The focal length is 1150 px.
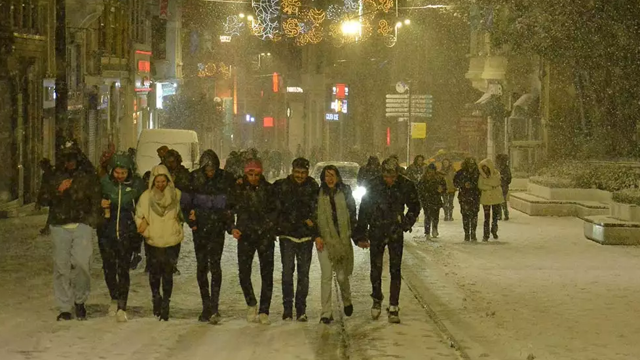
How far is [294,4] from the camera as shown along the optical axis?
120ft

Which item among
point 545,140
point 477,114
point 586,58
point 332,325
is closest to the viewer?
point 332,325

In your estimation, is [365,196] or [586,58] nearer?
[365,196]

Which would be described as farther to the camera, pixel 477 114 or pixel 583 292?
pixel 477 114

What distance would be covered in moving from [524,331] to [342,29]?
34.5 meters

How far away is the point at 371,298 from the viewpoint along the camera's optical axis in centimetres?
1443

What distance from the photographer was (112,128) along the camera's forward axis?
49466 millimetres

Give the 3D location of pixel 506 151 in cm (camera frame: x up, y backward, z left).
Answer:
(142, -5689, -917)

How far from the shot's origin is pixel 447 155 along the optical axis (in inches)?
1107

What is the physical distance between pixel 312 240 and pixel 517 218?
19.2 m

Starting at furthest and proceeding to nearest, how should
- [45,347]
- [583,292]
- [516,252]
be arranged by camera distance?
1. [516,252]
2. [583,292]
3. [45,347]

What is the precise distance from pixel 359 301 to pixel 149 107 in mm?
48814

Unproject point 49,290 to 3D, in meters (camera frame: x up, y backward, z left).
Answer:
(-1.44, -15.03, 3.54)

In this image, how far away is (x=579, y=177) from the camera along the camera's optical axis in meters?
32.4

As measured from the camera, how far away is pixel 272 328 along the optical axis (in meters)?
12.2

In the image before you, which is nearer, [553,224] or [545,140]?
[553,224]

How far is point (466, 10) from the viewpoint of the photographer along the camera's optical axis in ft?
154

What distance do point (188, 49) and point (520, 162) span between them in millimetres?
36140

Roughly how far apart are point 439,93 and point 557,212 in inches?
1723

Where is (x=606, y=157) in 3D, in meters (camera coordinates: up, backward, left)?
(0.79, -39.75, -9.84)

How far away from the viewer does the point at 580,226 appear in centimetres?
2792

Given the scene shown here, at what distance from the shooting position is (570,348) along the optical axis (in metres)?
11.2

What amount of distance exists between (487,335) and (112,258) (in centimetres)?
414
